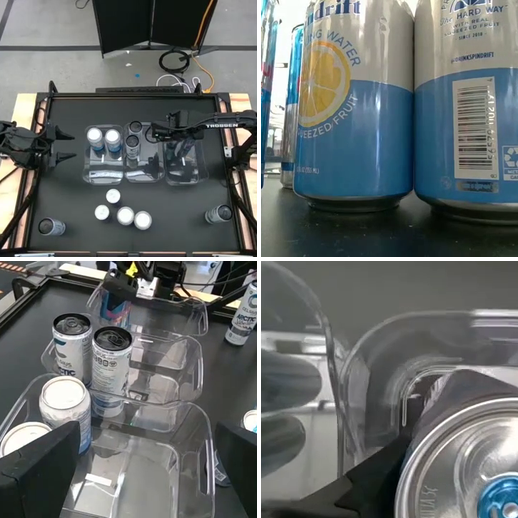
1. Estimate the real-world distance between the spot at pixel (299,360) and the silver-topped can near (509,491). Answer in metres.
0.200
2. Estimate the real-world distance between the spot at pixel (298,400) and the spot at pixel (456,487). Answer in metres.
0.188
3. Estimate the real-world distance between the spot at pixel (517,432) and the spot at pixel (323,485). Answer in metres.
0.177
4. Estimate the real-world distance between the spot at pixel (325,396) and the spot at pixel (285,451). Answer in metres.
0.044
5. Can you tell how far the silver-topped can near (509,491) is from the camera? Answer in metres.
0.065
